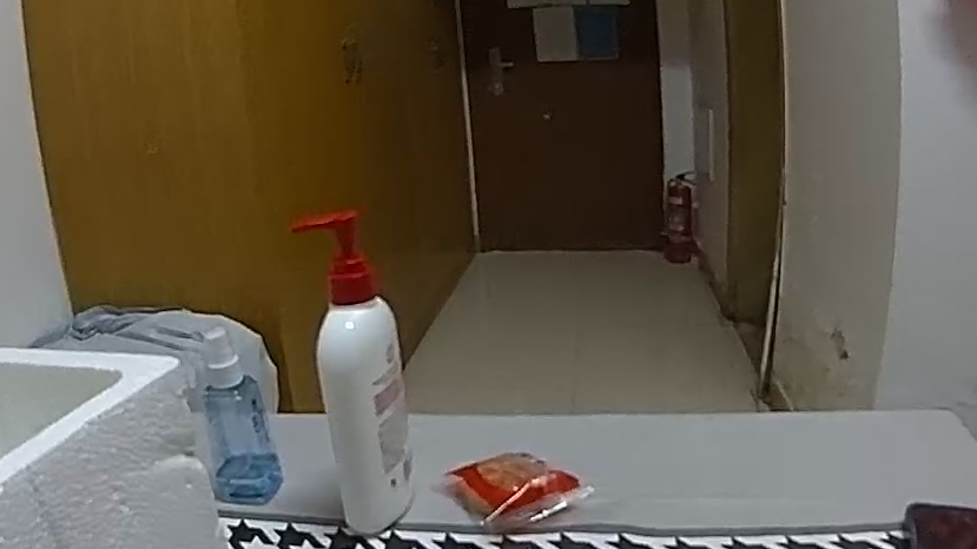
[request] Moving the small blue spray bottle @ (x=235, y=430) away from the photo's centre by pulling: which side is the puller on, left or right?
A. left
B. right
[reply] A
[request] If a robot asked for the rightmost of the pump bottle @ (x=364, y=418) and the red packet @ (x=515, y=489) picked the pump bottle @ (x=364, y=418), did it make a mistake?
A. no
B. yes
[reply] B
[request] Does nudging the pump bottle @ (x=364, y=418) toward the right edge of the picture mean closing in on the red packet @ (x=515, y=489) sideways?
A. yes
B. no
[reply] A
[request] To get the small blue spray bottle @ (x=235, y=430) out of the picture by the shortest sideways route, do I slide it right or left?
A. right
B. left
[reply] B
